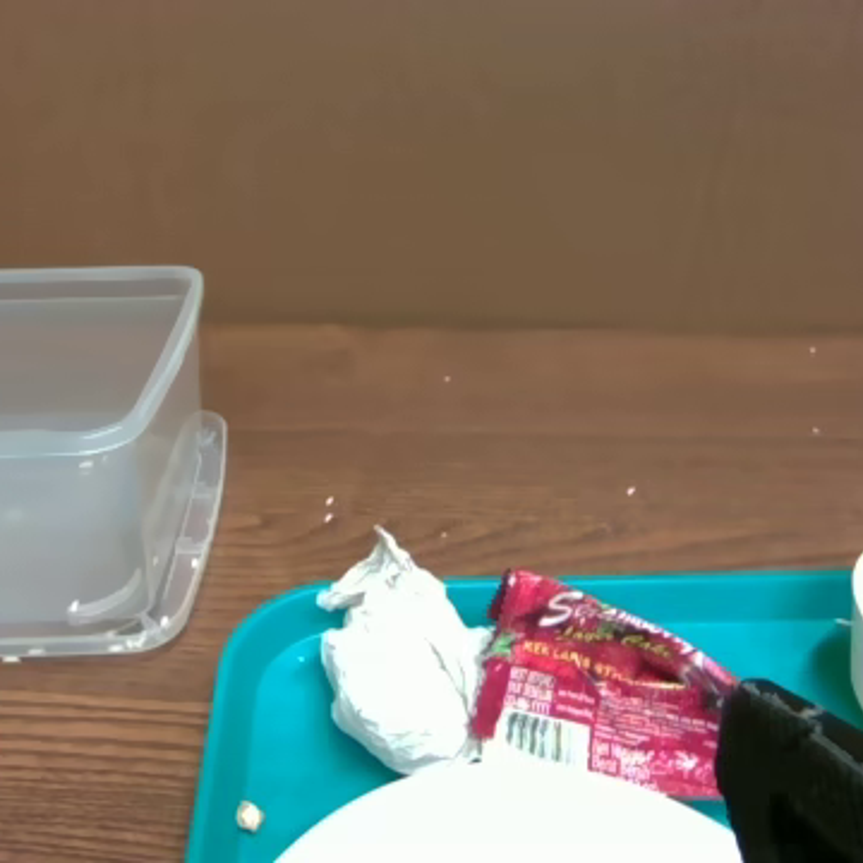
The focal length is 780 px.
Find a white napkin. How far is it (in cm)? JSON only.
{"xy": [403, 650], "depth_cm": 27.1}
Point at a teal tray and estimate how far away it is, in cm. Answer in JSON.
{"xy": [756, 619], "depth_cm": 32.7}
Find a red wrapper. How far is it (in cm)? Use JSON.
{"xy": [600, 696], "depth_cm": 26.6}
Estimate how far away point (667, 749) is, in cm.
25.9
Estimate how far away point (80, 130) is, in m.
0.56
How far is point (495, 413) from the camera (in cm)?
49.3
